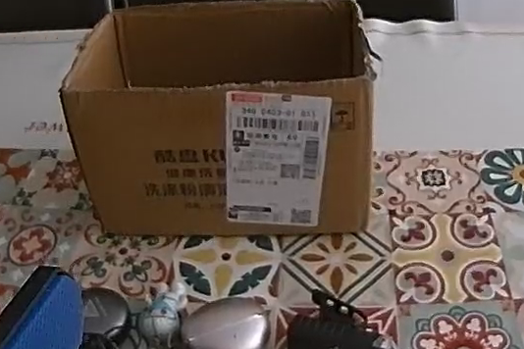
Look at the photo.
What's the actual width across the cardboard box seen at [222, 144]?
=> The width of the cardboard box seen at [222, 144] is 23.7 cm.
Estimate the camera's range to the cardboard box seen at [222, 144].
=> In camera coordinates, the cardboard box seen at [222, 144] has a depth of 45.3 cm.
